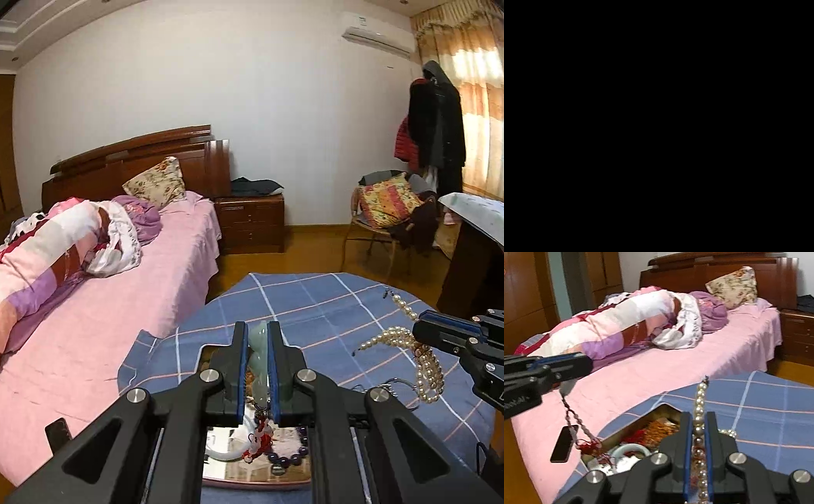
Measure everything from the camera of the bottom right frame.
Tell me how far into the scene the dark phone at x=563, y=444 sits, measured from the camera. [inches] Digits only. 24.4
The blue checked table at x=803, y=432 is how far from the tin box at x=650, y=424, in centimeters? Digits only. 28.4
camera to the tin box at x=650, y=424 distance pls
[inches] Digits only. 15.2
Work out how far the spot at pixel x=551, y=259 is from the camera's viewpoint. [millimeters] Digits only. 2894
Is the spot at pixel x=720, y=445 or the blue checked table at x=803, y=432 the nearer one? spot at pixel x=720, y=445
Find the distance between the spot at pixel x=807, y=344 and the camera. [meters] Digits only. 1.390
